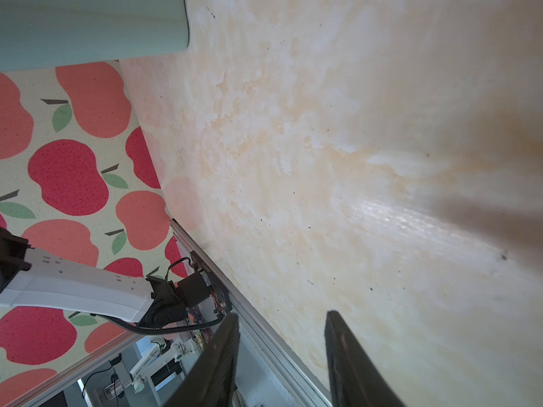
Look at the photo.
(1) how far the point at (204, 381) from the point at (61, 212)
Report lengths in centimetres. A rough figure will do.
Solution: 76
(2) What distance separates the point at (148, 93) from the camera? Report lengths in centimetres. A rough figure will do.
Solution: 43
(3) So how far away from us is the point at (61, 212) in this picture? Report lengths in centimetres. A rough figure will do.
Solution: 61
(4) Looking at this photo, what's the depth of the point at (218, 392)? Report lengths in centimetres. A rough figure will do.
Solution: 7
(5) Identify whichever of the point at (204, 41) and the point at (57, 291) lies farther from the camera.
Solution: point at (57, 291)
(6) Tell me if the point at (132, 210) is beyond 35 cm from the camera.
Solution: Yes.
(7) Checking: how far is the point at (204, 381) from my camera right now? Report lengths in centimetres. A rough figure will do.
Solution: 6
